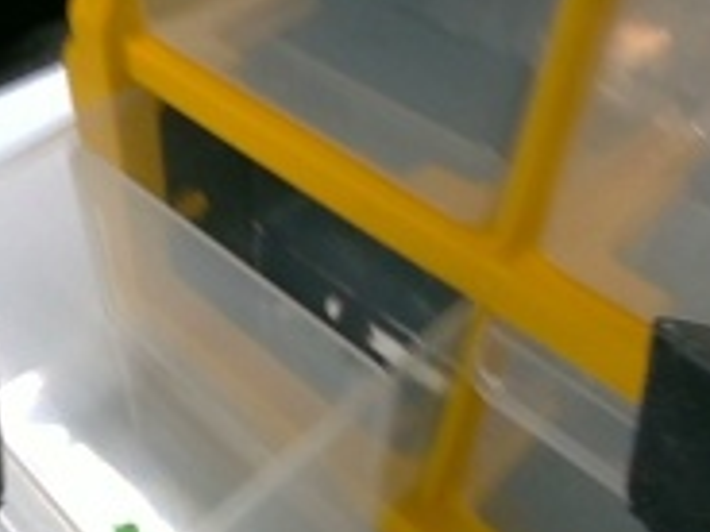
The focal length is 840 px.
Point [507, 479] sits 9 in from the camera.
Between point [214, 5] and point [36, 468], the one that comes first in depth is point [214, 5].
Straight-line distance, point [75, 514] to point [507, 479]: 5 in.
